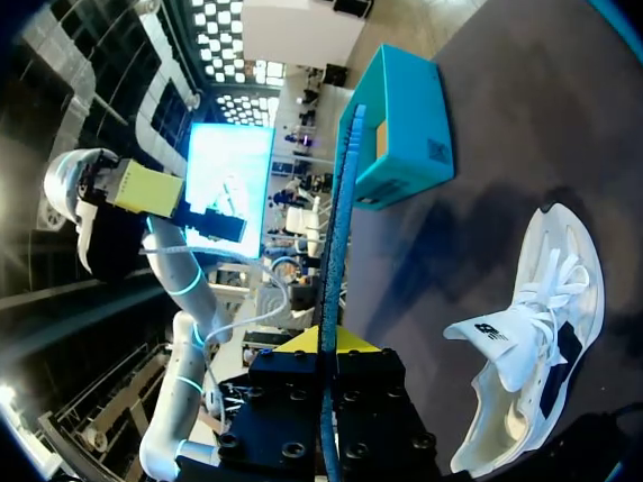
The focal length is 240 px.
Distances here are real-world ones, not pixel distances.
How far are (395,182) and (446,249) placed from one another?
0.165 meters

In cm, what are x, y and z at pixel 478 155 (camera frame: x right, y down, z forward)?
(25.2, -13.8, 30.3)

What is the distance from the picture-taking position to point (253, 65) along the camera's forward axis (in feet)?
15.794

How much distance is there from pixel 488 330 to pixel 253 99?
738.2 centimetres

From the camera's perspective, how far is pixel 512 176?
0.782 feet

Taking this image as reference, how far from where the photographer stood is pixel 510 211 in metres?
0.242

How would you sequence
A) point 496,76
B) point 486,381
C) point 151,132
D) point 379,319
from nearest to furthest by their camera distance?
point 486,381 → point 496,76 → point 379,319 → point 151,132

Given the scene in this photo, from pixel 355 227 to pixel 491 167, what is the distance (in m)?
0.633

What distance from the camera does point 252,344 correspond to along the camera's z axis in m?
4.263

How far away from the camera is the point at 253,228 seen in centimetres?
175.6

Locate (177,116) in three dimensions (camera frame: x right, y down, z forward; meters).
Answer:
(-3.892, -3.322, 4.826)

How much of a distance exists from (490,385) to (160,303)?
274.79 inches

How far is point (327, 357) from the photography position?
0.087 meters

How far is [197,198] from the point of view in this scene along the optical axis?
1589 mm

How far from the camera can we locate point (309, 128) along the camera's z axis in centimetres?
581.1

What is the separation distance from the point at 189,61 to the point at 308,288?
6.605 m

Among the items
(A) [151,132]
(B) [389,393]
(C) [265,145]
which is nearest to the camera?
(B) [389,393]

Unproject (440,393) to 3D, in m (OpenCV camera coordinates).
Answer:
(0.208, 0.272, 0.317)

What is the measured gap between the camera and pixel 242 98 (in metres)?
5.757

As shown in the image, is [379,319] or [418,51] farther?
[418,51]

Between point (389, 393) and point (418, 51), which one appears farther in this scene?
point (418, 51)

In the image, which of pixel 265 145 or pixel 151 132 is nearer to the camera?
pixel 265 145

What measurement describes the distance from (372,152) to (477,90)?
45.7cm
